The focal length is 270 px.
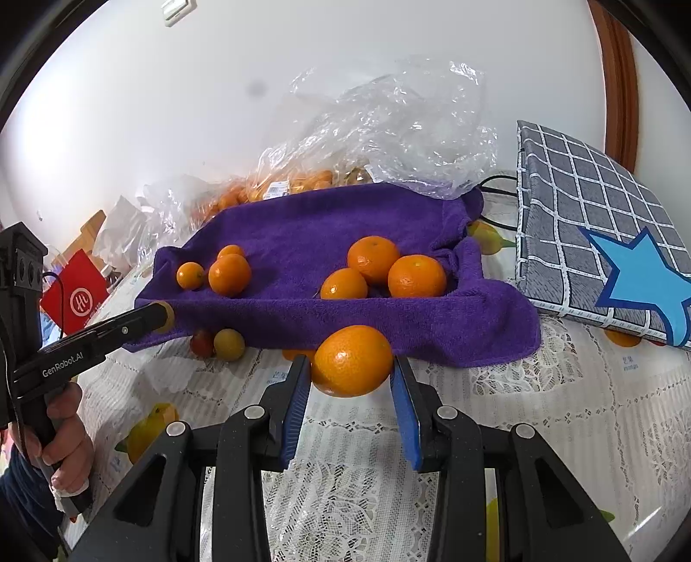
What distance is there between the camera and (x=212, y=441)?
6.4 centimetres

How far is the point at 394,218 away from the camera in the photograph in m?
0.29

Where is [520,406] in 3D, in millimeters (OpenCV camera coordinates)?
(94, 62, 116)

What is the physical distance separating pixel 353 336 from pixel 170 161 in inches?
27.45

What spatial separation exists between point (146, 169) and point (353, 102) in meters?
0.60

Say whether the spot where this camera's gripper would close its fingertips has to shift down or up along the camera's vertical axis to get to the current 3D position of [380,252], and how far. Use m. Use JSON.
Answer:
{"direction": "up", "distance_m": 0.067}

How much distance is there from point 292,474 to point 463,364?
0.380 feet

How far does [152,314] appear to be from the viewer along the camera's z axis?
15.4 centimetres

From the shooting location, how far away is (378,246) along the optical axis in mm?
198

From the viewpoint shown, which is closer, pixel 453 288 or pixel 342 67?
pixel 453 288

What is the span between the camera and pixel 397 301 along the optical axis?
148mm

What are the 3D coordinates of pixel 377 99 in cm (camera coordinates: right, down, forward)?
(4.2, -29.9, 33.0)

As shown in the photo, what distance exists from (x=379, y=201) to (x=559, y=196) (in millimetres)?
212

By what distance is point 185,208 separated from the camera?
378 mm

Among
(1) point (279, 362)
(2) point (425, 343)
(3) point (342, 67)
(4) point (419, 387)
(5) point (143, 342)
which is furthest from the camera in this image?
(3) point (342, 67)

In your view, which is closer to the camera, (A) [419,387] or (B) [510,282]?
(A) [419,387]

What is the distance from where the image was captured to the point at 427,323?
144mm

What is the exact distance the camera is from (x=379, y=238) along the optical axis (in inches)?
8.01

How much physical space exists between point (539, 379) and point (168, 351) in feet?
0.98

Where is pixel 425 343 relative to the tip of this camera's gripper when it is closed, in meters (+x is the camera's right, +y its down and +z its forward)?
(0.043, -0.008, 0.020)

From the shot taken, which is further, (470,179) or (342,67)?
(342,67)

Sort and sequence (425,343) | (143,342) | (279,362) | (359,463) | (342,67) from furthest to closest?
(342,67), (143,342), (279,362), (425,343), (359,463)

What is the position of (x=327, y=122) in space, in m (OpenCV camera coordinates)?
(-0.039, -0.291, 0.383)

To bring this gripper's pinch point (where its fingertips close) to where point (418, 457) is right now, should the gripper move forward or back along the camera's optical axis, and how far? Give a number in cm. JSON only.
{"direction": "back", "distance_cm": 6.7}

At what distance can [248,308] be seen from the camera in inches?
6.90

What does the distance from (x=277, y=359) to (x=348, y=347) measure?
9.4 centimetres

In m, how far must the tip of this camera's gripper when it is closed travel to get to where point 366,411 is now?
0.03
